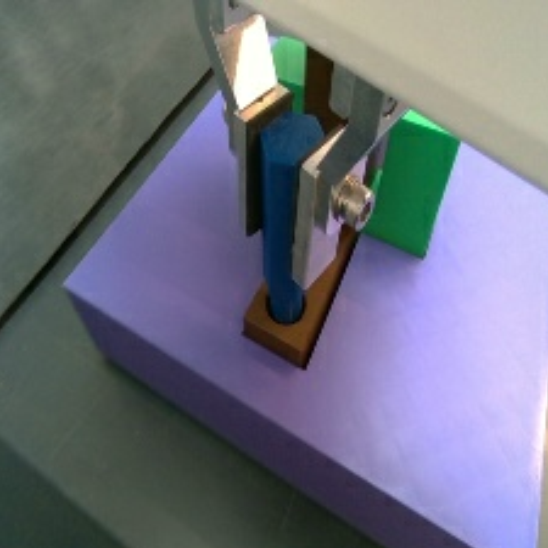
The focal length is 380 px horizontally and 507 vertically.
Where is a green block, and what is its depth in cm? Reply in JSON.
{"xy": [412, 183], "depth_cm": 17.8}
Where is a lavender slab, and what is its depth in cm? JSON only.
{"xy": [415, 417], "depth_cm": 16.1}
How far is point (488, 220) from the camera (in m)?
0.211
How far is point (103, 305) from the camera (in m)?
0.195
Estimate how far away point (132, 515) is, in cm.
19.9
